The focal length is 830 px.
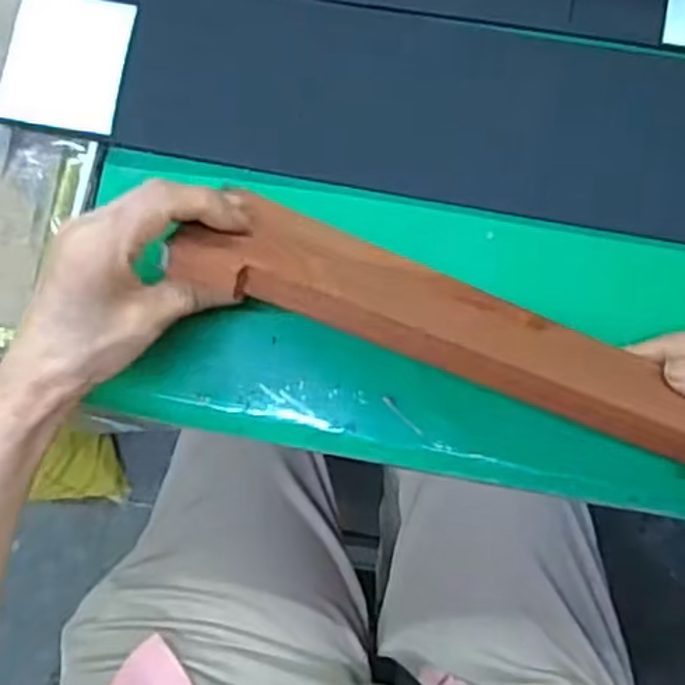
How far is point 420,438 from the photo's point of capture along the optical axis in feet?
1.39

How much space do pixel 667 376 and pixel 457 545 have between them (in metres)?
0.23

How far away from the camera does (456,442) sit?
425 mm

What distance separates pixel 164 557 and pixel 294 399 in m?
0.21

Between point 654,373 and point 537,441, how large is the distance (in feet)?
0.23

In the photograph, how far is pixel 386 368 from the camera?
422mm

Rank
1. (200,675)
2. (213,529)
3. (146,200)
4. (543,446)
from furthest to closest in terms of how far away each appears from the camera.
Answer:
(213,529) > (200,675) > (543,446) > (146,200)

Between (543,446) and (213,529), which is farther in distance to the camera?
(213,529)

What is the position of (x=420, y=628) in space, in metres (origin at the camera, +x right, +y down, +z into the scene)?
(0.053, 0.195, 0.568)

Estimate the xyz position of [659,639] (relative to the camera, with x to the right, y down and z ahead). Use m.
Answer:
(0.403, 0.379, 1.068)

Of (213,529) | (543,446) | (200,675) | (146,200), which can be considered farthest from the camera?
(213,529)

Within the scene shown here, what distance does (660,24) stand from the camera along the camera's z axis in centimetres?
44.3

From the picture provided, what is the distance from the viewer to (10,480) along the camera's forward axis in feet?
1.14

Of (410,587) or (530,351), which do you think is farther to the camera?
(410,587)

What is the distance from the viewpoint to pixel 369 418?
425 mm

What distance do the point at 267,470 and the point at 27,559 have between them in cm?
60.3

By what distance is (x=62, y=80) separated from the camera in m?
0.44

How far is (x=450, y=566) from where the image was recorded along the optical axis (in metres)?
0.56

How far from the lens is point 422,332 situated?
363 mm

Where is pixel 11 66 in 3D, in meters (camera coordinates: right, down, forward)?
(-0.177, -0.148, 0.443)

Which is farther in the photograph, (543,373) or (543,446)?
(543,446)

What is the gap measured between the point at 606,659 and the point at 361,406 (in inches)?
9.50

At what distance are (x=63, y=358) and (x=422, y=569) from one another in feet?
1.06
